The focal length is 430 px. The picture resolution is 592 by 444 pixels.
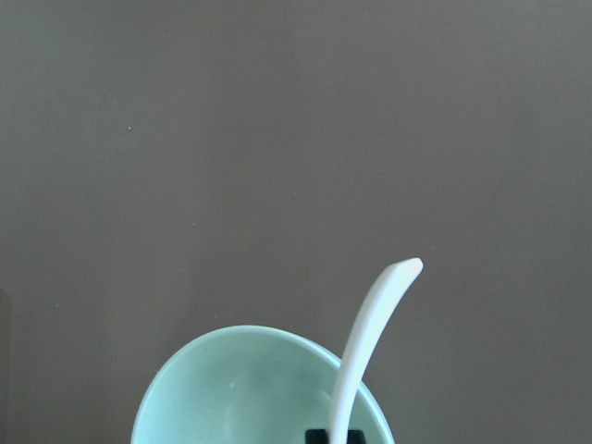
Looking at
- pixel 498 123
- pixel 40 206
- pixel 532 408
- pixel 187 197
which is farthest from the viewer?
pixel 40 206

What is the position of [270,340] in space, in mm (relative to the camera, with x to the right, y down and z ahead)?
(-13, 60, 212)

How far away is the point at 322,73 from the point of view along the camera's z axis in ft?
0.89

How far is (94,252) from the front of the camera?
0.32 metres

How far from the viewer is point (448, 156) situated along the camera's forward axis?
0.772 ft

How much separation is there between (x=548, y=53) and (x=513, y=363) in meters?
0.16

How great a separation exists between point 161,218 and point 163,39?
0.450 feet

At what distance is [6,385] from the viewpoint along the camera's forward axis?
32.8cm

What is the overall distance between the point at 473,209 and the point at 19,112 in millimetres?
372

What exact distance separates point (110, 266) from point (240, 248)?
0.10m

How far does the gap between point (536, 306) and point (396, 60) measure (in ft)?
0.51

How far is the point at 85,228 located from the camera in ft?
1.06

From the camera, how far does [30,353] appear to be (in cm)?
32.4

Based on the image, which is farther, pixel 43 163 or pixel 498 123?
pixel 43 163

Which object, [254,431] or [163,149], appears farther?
[163,149]

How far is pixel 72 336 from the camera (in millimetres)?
312

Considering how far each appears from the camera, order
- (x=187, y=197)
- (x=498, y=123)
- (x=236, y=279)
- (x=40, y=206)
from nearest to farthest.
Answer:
1. (x=498, y=123)
2. (x=236, y=279)
3. (x=187, y=197)
4. (x=40, y=206)

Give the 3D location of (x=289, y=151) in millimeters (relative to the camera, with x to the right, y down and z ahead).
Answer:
(-5, -44, 270)

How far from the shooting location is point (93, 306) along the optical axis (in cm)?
30.9

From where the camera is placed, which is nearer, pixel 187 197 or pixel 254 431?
pixel 254 431

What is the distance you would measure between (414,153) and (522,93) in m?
0.06

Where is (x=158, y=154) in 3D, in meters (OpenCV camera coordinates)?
(-0.100, -0.048, 0.308)

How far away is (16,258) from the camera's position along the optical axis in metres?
0.34
